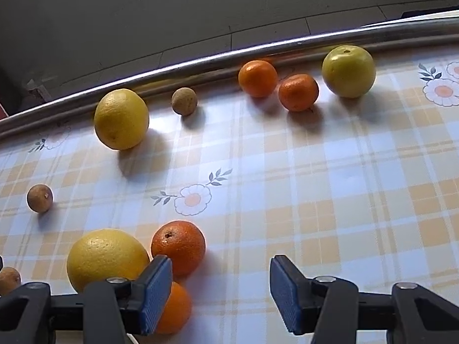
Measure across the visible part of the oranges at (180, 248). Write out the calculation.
True size: about 3.7 cm
Edges: (161, 226), (197, 267)
Apparent size = sqrt((197 - 161)^2 + (267 - 226)^2) = 55 px
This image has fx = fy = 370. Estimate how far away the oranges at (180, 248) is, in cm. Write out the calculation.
Distance from the camera = focal length * true size / apparent size = 370 * 3.7 / 55 = 24.9 cm
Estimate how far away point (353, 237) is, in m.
0.23
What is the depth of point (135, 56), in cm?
151.0
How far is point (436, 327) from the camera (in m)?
0.07
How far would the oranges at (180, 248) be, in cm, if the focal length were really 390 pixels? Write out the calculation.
Distance from the camera = focal length * true size / apparent size = 390 * 3.7 / 55 = 26.2 cm
